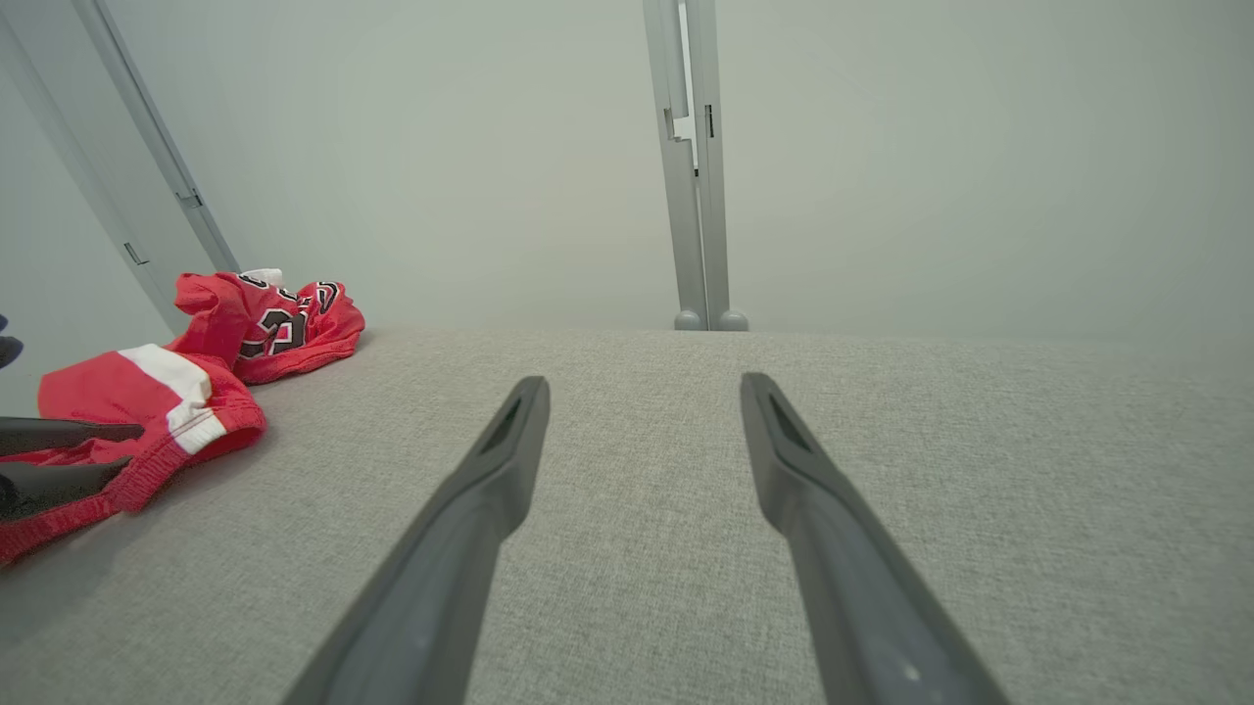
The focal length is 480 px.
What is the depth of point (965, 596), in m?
0.16
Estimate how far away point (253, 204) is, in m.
0.90
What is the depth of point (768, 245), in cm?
60.8
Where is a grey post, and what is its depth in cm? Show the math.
Location: (687, 197)
Endpoints: (662, 168), (722, 162)
Size in pixels = sqrt((722 - 662)**2 + (168 - 162)**2) = 60 px
Actual size ~ 7.3 cm
Depth = focal length * actual size / size in pixels = 480 * 7.3 / 60 = 58.4 cm
